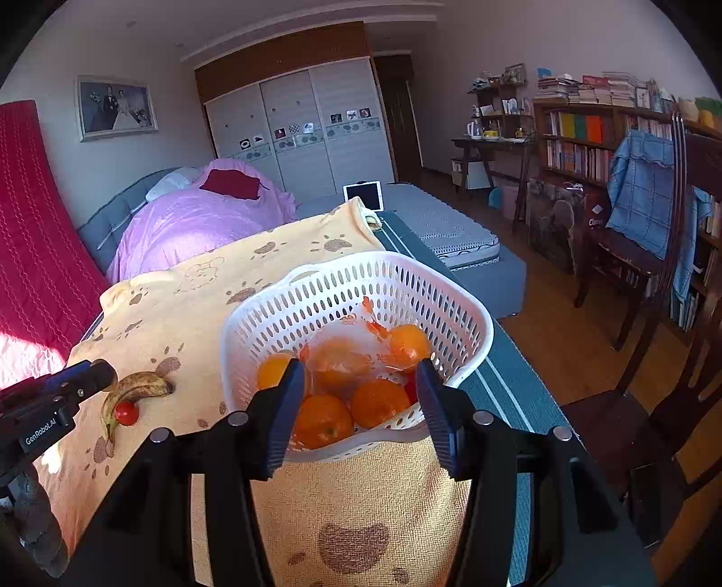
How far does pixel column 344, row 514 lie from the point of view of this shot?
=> 133mm.
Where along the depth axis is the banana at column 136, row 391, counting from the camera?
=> 223mm.
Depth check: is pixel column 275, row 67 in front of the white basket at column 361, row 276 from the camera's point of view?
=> No.
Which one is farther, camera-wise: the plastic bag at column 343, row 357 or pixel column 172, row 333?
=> Pixel column 172, row 333.
